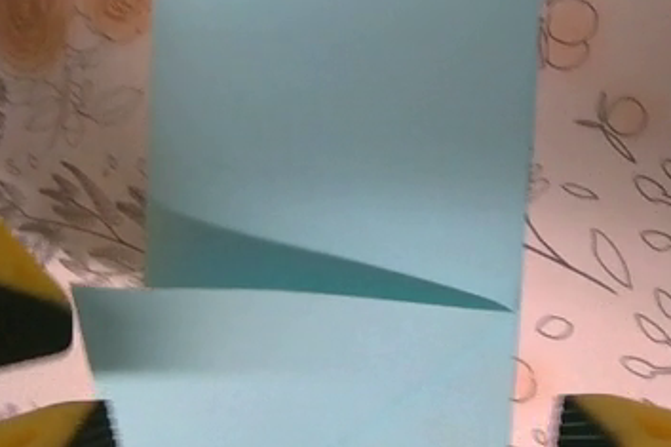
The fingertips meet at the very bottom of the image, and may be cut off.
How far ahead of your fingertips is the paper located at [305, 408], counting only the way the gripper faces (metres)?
0.060 m.
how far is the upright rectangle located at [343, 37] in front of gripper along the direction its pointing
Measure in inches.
3.5 in.
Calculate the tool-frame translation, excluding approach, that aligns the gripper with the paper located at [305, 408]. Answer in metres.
Left 0.006 m, then down 0.055 m.
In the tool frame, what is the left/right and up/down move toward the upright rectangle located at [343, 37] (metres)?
Right 0.003 m, then up 0.025 m.
